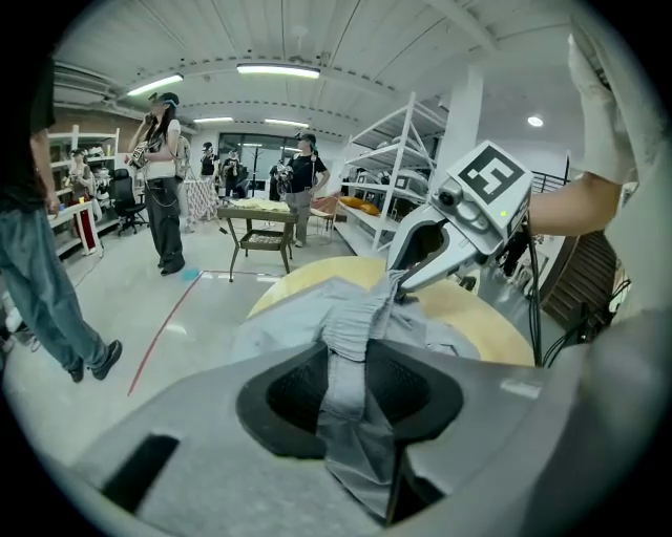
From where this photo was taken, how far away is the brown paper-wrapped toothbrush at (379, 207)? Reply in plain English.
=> I can't see the brown paper-wrapped toothbrush here.
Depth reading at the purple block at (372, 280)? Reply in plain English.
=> This image doesn't seem to have a purple block in it.
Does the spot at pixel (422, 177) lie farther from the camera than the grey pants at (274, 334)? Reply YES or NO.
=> YES
